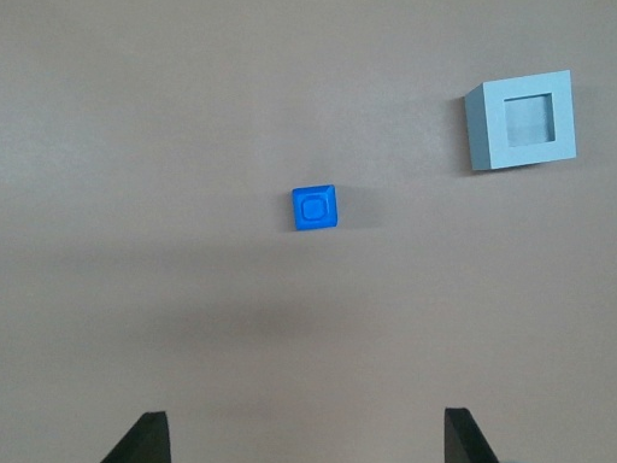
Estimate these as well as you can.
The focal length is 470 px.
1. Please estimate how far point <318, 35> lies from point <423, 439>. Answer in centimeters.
53.2 cm.
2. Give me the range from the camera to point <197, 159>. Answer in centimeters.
58.8 cm.
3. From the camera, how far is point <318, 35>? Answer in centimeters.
56.0 cm.
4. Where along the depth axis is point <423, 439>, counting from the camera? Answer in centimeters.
60.1 cm.
